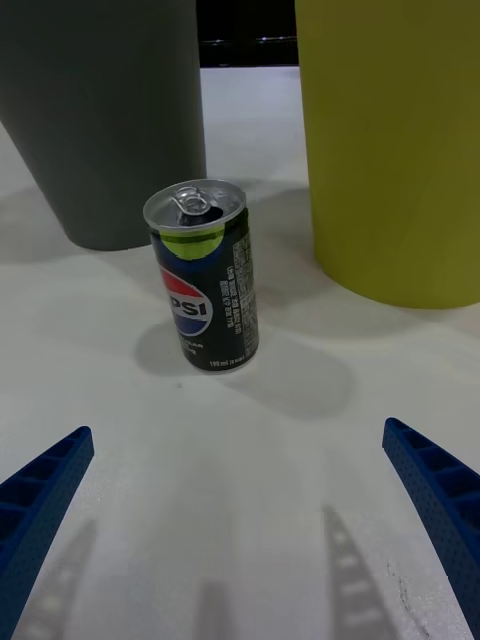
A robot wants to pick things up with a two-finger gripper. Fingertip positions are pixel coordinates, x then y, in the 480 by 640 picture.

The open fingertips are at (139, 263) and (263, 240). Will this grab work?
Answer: Yes

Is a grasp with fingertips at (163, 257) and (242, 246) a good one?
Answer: No

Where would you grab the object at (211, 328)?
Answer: [[135, 263], [269, 241]]

